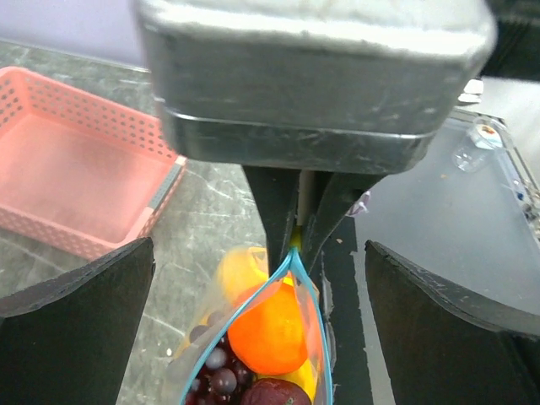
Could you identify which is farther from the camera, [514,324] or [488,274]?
[488,274]

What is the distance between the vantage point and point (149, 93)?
26.74 inches

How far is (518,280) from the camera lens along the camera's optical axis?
617 mm

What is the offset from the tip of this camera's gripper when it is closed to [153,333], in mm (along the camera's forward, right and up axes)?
(287, -134, -139)

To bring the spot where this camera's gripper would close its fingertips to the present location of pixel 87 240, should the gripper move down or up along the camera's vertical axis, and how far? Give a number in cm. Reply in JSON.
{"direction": "down", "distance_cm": 2.5}

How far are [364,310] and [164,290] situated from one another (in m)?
0.276

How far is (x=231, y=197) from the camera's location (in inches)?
22.85

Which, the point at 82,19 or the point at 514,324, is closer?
the point at 514,324

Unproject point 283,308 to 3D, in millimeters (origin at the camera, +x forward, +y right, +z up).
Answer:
(269, 10, -78)

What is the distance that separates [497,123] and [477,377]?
3.218 ft

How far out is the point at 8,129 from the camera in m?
0.551

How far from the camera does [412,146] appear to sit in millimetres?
95

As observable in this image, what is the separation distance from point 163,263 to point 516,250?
2.039 feet

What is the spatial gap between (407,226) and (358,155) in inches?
22.64

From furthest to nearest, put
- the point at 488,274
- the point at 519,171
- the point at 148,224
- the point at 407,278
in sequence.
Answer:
the point at 519,171, the point at 488,274, the point at 148,224, the point at 407,278

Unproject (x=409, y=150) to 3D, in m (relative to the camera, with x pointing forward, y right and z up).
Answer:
(0.097, 0.037, 0.014)

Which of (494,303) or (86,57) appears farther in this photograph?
(86,57)

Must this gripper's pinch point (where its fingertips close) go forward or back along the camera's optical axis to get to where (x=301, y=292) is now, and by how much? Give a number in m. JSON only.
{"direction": "forward", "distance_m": 0.048}

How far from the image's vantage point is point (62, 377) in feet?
0.281

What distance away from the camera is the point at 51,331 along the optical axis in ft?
0.268

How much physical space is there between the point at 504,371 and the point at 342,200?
0.088 metres

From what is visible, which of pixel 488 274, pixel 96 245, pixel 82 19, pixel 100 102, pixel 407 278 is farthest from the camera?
pixel 82 19

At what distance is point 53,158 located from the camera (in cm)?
54.5

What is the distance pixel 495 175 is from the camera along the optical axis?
0.783 meters

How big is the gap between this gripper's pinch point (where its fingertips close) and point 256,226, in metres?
0.412

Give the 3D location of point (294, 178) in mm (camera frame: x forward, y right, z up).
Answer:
(132, 9, 9)

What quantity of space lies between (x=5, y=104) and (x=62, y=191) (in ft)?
0.523
